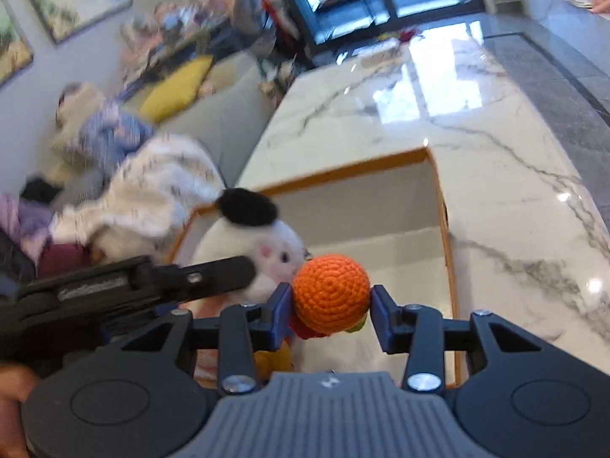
What does the orange crochet ball at (x=331, y=287) measure across in centimeters?
=> 3.0
For this photo, is the blanket at (x=153, y=192) or the small cardboard box at (x=378, y=211) closer to the camera?
=> small cardboard box
From where this photo was taken, how far away is the orange crochet ball at (x=331, y=287) in centimeters?
=> 11.6
